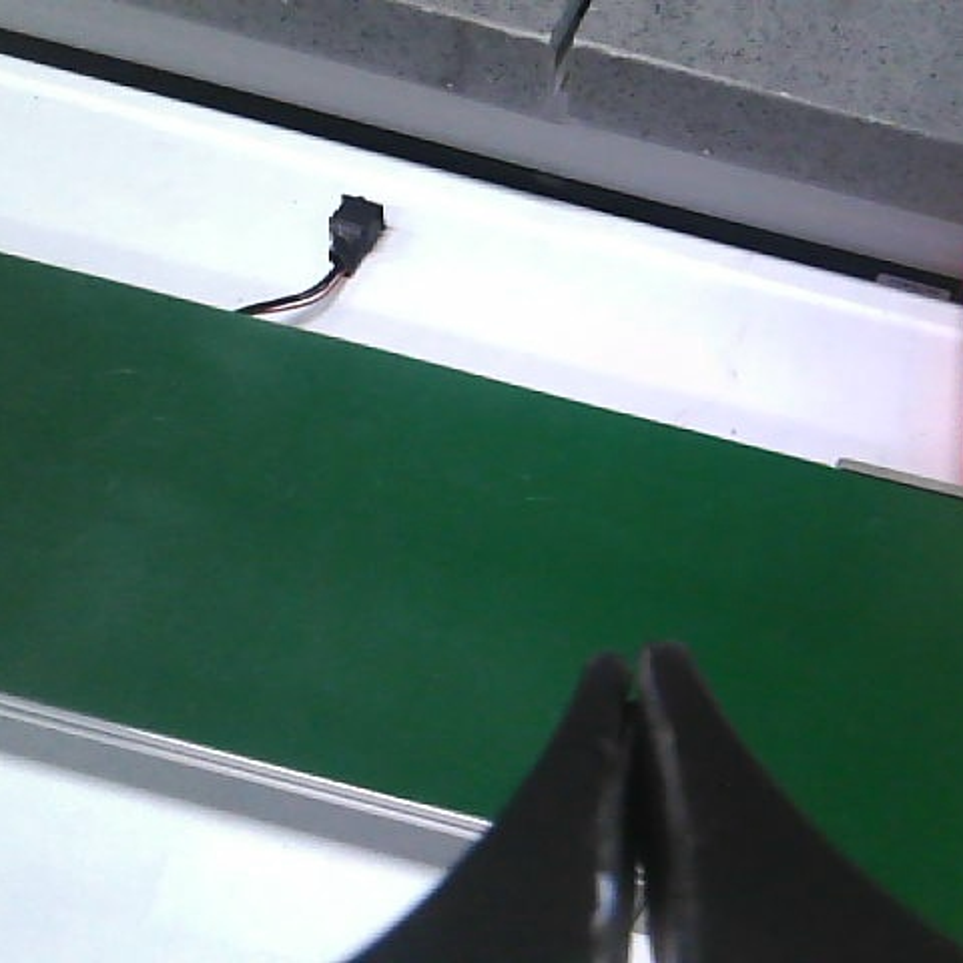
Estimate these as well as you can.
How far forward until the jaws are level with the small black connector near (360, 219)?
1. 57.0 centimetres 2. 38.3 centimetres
2.
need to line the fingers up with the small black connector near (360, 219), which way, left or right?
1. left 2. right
1.
